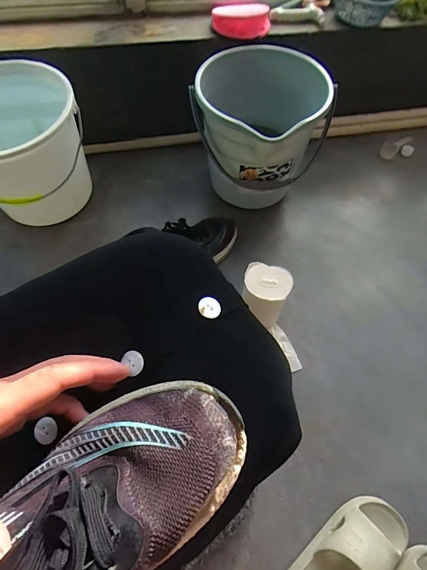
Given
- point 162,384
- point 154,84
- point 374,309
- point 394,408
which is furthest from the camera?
point 154,84

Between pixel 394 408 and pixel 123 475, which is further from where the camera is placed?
pixel 394 408

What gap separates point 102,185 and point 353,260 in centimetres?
68.6

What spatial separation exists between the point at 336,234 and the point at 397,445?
0.502m

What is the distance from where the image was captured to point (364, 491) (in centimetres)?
59.6

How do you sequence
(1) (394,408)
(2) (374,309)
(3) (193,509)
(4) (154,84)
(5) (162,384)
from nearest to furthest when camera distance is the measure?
(3) (193,509)
(5) (162,384)
(1) (394,408)
(2) (374,309)
(4) (154,84)

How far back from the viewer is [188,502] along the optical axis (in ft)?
0.575

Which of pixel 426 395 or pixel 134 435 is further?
pixel 426 395

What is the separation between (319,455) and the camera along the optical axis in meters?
0.634

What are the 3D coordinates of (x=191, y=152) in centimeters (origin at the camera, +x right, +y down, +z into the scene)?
(-6.5, -38.2, 96.0)

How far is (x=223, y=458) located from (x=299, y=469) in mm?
524

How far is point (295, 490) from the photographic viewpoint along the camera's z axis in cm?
60.7

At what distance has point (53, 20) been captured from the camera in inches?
30.66

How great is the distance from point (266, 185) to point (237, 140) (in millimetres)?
144

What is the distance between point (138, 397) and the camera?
8.98 inches

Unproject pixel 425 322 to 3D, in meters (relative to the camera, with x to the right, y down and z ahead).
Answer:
(0.470, 0.083, 0.736)

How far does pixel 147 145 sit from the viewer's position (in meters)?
0.963

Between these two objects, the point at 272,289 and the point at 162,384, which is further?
the point at 272,289

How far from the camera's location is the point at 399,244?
2.836ft

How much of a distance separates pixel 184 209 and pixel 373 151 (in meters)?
0.617

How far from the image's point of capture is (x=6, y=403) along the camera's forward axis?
18.5 cm

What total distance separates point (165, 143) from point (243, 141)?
36.7 cm

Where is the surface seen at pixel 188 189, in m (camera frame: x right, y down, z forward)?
(-0.068, -0.259, 0.903)
